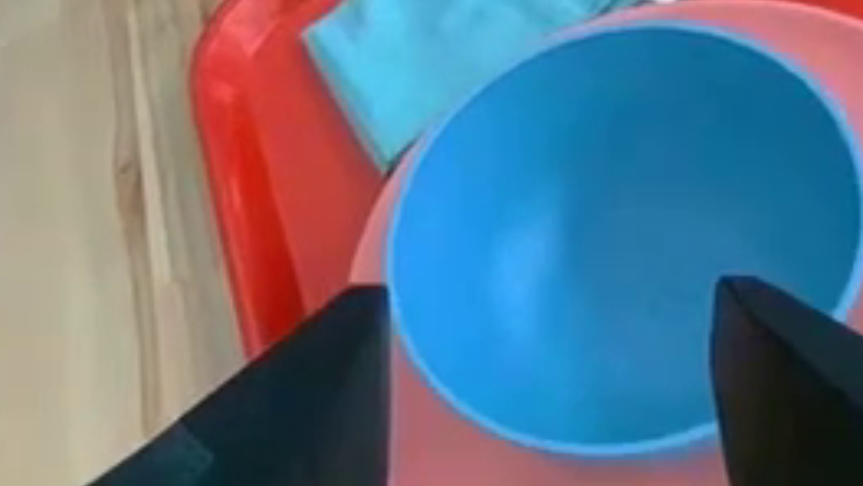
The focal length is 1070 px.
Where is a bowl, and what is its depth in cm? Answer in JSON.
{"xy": [641, 172], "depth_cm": 38.7}
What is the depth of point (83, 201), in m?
0.529
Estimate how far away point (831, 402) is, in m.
0.078
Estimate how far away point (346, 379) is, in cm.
8.1
